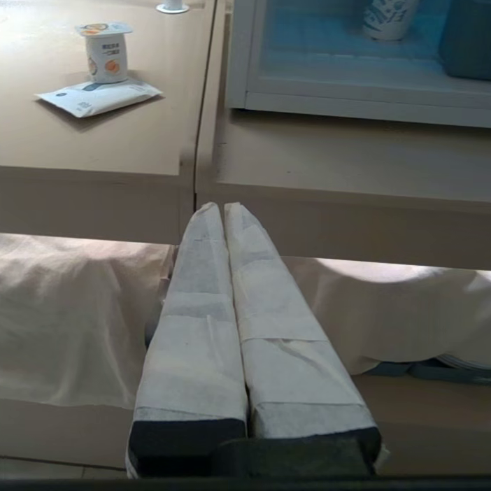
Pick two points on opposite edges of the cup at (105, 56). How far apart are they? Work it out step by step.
Actual span ≈ 6.7 cm
Edges: (103, 23), (108, 82)
Span in pixels = √((108 − 103)² + (82 − 23)²) = 59 px
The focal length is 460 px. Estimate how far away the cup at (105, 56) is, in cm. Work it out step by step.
Distance from the camera = focal length × actual span ÷ span in pixels = 460 × 6.7 ÷ 59 = 52.2 cm
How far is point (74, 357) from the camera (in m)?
0.79
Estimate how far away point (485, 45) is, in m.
0.45
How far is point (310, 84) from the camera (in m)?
0.48
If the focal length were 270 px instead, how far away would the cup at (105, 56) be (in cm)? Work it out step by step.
Distance from the camera = focal length × actual span ÷ span in pixels = 270 × 6.7 ÷ 59 = 30.7 cm
